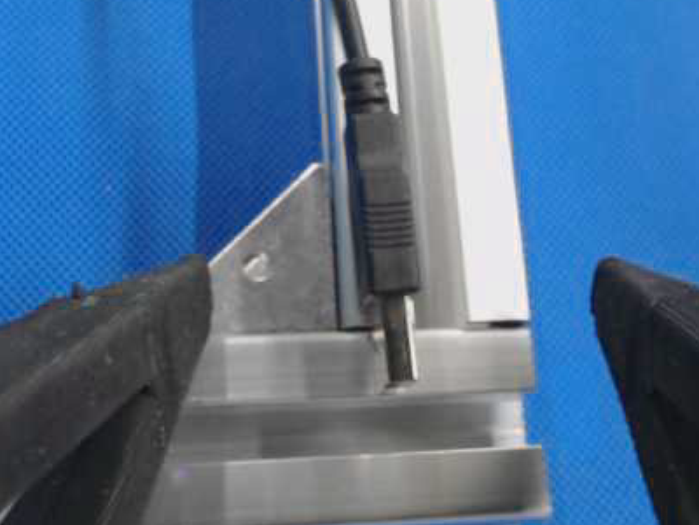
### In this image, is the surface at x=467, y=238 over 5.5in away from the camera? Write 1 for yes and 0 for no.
1

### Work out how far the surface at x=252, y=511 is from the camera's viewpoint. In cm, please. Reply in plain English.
Measured from the camera, the surface at x=252, y=511 is 16.4cm away.

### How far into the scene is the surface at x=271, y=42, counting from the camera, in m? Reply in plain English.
The surface at x=271, y=42 appears at a camera distance of 0.218m.

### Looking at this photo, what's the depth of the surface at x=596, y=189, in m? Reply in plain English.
From the lens, the surface at x=596, y=189 is about 0.218m away.

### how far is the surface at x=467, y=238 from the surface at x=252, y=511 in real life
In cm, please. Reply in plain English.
From the surface at x=252, y=511 to the surface at x=467, y=238 it is 5.5cm.

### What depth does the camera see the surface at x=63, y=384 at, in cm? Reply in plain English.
The estimated depth of the surface at x=63, y=384 from the camera is 10.4cm.

